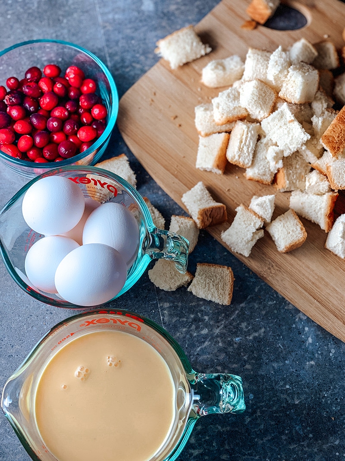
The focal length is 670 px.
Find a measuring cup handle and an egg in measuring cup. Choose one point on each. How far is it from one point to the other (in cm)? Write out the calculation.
Measuring cup handle: at (217, 394), depth ≈ 50.4 cm
Egg in measuring cup: at (114, 230), depth ≈ 50.2 cm
Gap across the image ≈ 14.5 cm
Depth gap = 50.4 − 50.2 = 0.2 cm
Straight-line distance = √(gap across the image² + depth gap²) = √(14.5² + 0.2²) = 14.5 cm
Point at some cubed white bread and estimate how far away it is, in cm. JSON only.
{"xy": [181, 47], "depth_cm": 63.3}
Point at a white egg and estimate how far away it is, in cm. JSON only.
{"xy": [91, 275], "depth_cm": 48.1}
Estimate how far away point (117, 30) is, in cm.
66.7
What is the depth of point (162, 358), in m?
0.524
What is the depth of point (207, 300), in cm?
59.0
